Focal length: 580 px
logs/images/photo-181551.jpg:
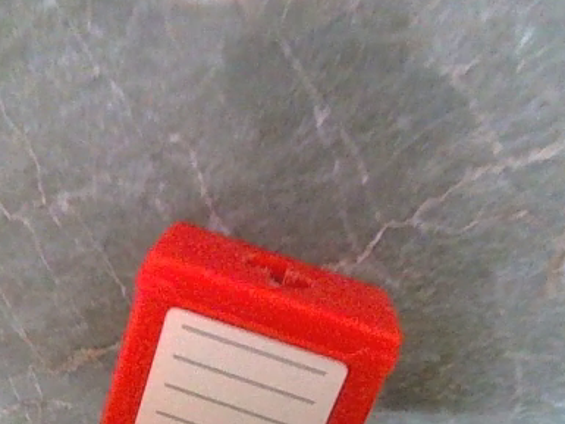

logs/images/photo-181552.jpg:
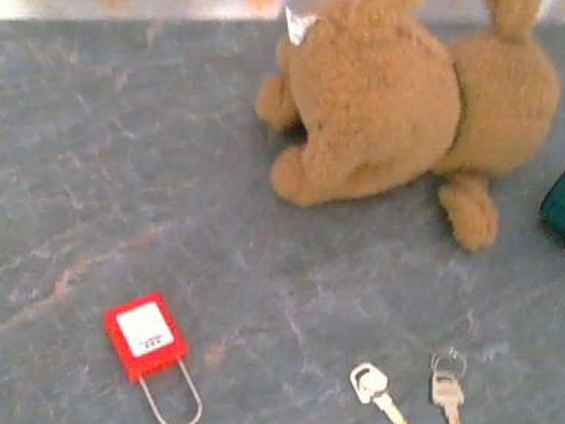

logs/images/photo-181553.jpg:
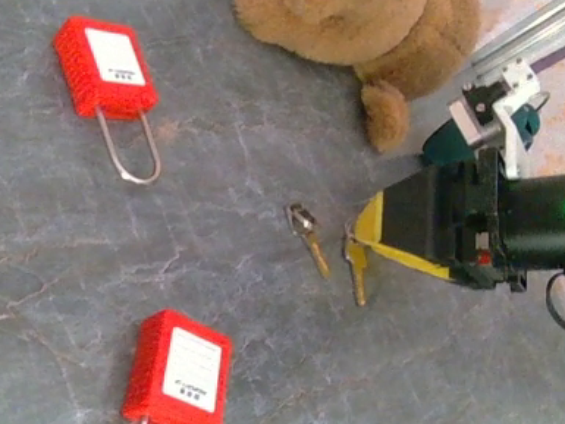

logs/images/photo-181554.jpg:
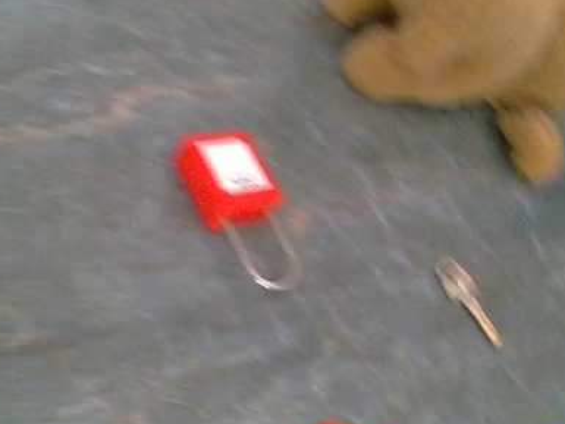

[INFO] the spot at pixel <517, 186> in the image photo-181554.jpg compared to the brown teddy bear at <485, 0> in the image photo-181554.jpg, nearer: brown teddy bear at <485, 0> in the image photo-181554.jpg
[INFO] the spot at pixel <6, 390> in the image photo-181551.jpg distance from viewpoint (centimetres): 11
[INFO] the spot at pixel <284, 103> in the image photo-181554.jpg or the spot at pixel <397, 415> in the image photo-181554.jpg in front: spot at pixel <397, 415> in the image photo-181554.jpg
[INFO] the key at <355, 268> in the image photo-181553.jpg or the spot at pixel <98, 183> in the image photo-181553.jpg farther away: key at <355, 268> in the image photo-181553.jpg
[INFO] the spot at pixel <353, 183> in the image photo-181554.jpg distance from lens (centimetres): 36
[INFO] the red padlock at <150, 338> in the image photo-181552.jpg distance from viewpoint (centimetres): 35
